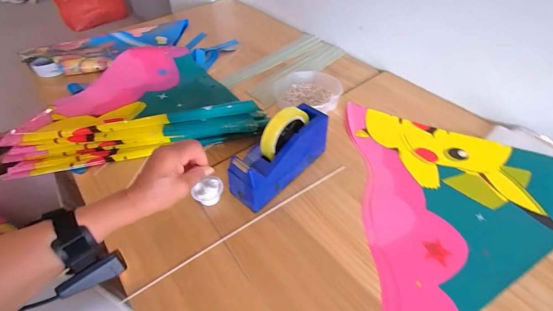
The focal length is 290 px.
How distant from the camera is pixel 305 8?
1.812 m

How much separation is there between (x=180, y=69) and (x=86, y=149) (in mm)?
332

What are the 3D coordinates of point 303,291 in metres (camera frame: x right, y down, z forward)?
(0.039, 0.196, 0.413)

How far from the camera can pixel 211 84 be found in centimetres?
75.7

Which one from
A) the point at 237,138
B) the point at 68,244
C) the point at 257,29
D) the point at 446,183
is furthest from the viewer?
the point at 257,29

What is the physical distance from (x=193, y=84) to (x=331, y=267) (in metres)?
0.591

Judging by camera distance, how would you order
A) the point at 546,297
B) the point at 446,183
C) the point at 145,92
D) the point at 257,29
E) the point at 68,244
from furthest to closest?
the point at 257,29
the point at 145,92
the point at 446,183
the point at 546,297
the point at 68,244

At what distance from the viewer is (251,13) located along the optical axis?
1182 millimetres

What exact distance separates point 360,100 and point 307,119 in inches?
11.18

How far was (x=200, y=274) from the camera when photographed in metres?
0.429

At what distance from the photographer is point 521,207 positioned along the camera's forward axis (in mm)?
500

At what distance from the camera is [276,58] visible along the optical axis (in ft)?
2.841

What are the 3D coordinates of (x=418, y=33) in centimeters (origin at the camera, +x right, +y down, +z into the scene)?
(86.8, -74.5, 175.0)

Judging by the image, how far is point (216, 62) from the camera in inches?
34.23

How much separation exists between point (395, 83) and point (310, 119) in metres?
0.383

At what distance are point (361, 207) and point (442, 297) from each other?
16.9cm

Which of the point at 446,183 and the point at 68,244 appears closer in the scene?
the point at 68,244

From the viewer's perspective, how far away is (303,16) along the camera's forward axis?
6.089ft

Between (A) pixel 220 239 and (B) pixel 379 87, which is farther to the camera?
(B) pixel 379 87

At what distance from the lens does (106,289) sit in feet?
2.087

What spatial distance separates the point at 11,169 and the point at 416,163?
81.3 centimetres

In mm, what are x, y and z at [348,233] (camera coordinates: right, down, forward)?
(117, 127, 465)

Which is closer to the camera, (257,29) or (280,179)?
(280,179)
